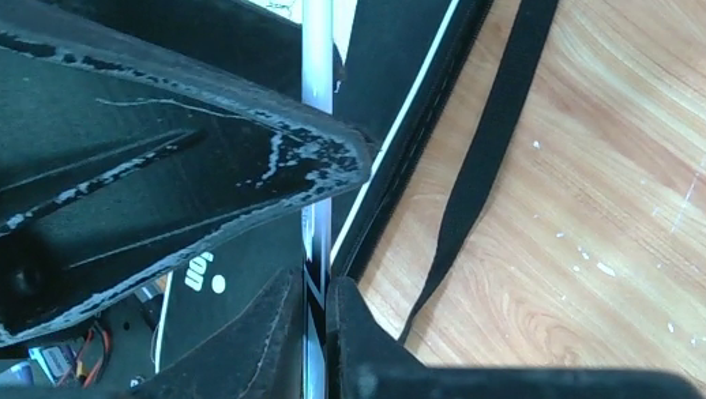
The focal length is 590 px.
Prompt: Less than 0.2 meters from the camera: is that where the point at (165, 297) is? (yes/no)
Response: no

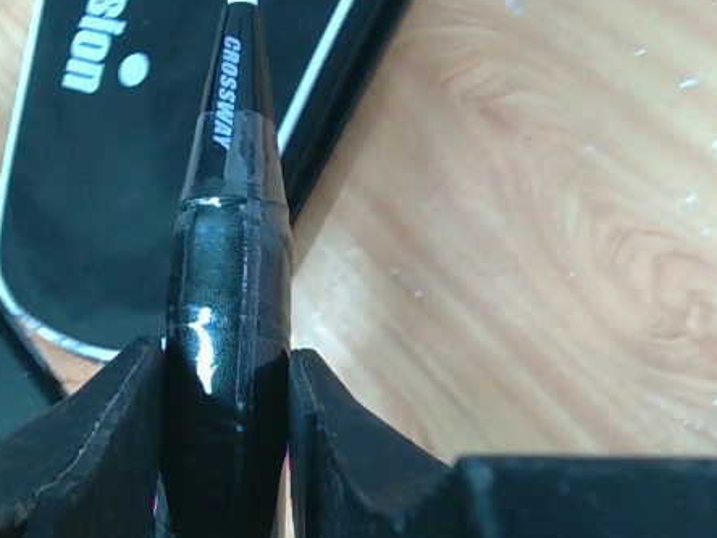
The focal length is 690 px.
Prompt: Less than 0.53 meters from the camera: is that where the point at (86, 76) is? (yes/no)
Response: yes

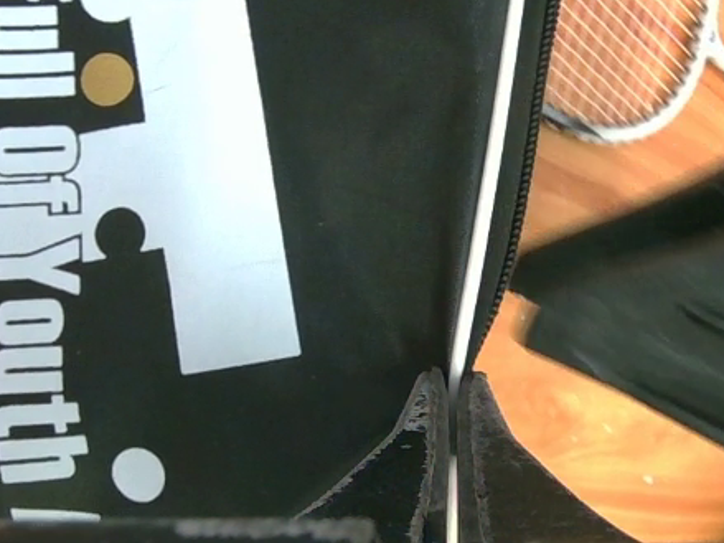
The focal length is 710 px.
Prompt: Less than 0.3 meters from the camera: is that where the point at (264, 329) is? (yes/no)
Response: yes

